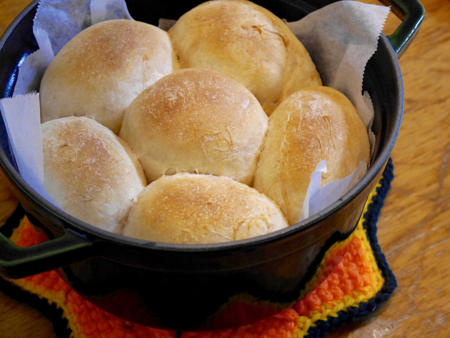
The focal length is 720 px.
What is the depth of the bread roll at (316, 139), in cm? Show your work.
Opposite edges: (255, 188), (354, 106)
Actual size ≈ 7.0 cm
Size in pixels = √((354 - 255)² + (188 - 106)²) = 129 px
Depth = focal length × actual size / size in pixels = 720 × 7.0 / 129 = 39.1 cm
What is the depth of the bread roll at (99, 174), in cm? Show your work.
Opposite edges: (93, 119), (93, 225)
Actual size ≈ 5.5 cm
Size in pixels = 225 - 119 = 106 px
Depth = focal length × actual size / size in pixels = 720 × 5.5 / 106 = 37.4 cm
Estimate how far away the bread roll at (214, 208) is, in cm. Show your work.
Opposite edges: (128, 214), (287, 223)
Actual size ≈ 8.0 cm
Size in pixels = √((287 - 128)² + (223 - 214)²) = 159 px
Depth = focal length × actual size / size in pixels = 720 × 8.0 / 159 = 36.2 cm
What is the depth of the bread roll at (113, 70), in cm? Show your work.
Opposite edges: (133, 20), (44, 121)
Actual size ≈ 7.9 cm
Size in pixels = √((133 - 44)² + (121 - 20)²) = 135 px
Depth = focal length × actual size / size in pixels = 720 × 7.9 / 135 = 42.1 cm
